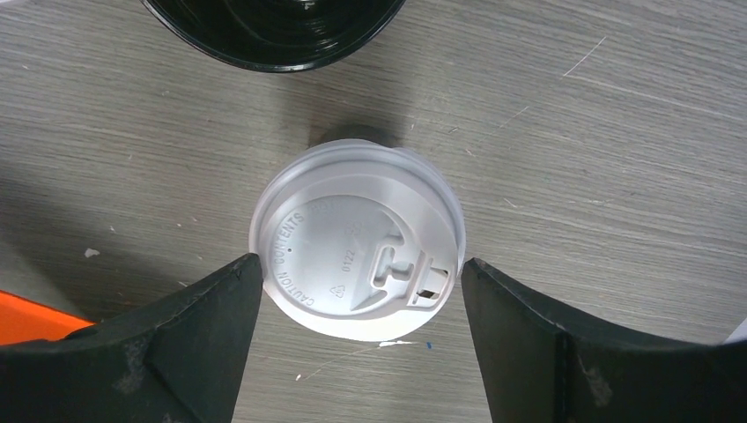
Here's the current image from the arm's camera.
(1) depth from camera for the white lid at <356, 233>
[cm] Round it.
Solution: 14
